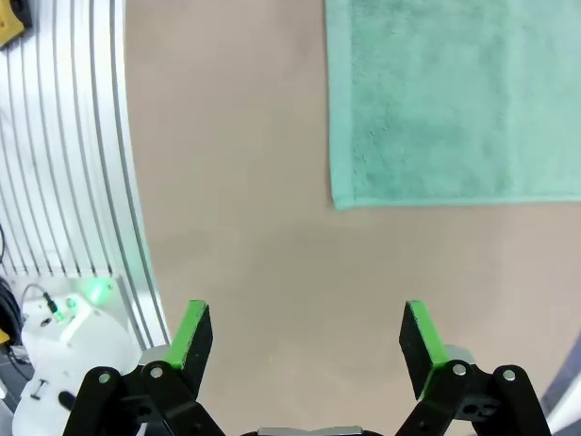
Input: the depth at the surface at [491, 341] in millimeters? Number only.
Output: 360
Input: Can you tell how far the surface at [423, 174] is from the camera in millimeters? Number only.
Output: 271
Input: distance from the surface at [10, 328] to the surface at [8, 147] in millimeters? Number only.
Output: 349
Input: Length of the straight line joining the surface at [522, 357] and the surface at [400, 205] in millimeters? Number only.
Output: 339
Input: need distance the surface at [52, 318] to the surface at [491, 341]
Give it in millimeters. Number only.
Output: 613
